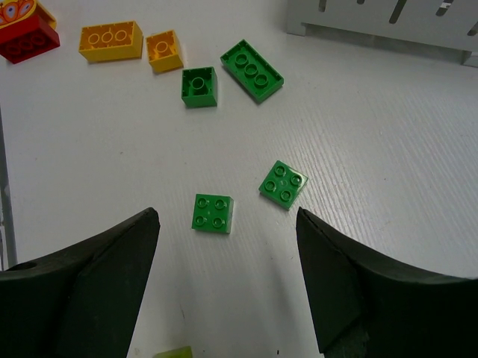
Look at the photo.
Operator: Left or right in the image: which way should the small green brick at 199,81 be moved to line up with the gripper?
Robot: right
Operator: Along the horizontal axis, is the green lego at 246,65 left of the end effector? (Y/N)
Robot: N
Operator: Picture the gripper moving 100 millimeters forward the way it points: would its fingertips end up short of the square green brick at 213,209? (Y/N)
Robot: N
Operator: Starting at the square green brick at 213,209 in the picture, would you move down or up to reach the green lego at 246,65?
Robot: up
